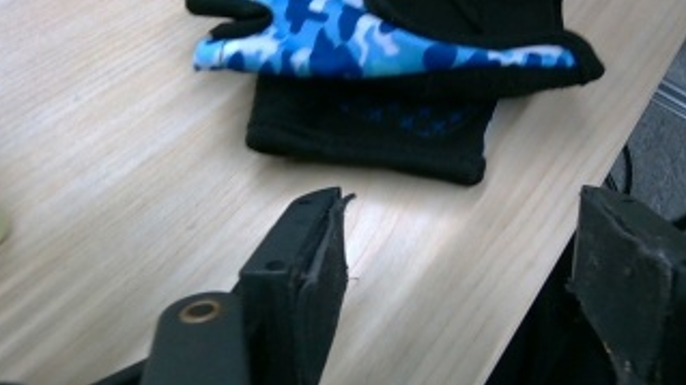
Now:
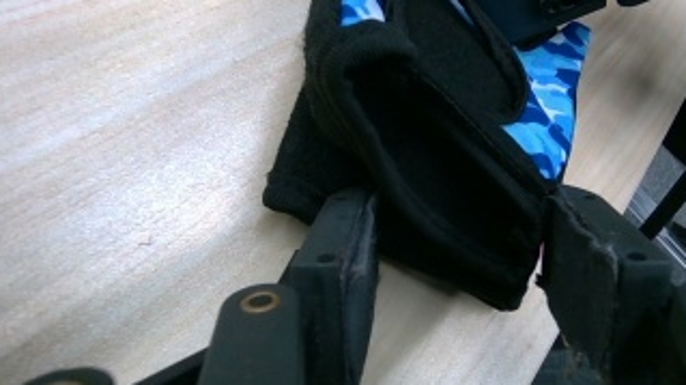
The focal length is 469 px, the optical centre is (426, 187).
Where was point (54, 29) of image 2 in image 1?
[117, 97]
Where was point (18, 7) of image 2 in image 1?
[93, 89]
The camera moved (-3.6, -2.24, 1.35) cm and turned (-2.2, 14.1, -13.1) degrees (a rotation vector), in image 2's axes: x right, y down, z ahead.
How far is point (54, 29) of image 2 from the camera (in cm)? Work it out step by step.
In image 1: (117, 97)
Lens distortion: small
Without the rotation = (117, 97) rotated by (2.2, -14.1, 13.1) degrees = (-49, -44)
Parallax in x = -49 − 54 = -103 px
Pixels from centre = -49 − 426 = -475 px
Depth = (focal length × move right − pixels from centre × move ahead) ÷ parallax = (469 × (-3.6) − (-475) × 1.35) ÷ (-103) = (-1688.4 − (-641.25)) ÷ (-103) = -1047.15 ÷ (-103) = 10.2 cm
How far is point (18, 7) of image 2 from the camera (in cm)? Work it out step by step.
In image 1: (93, 89)
Lens distortion: small
Without the rotation = (93, 89) rotated by (2.2, -14.1, 13.1) degrees = (-83, -64)
Parallax in x = -83 − 18 = -101 px
Pixels from centre = -83 − 426 = -509 px
Depth = (focal length × move right − pixels from centre × move ahead) ÷ parallax = (469 × (-3.6) − (-509) × 1.35) ÷ (-101) = (-1688.4 − (-687.15)) ÷ (-101) = -1001.25 ÷ (-101) = 9.9 cm
